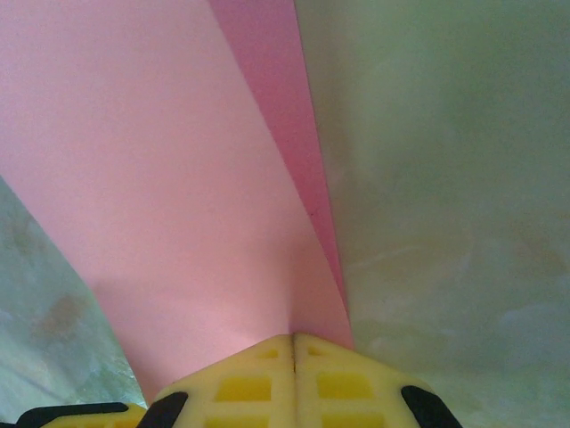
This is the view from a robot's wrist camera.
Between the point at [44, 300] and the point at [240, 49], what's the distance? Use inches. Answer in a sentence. That's roughly 6.4 inches.
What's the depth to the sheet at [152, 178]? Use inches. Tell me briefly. 3.8 inches from the camera.
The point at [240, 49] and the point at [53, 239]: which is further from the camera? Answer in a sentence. The more distant is the point at [53, 239].
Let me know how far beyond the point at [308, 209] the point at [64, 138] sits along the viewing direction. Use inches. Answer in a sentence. The point at [64, 138] is farther by 1.3 inches.
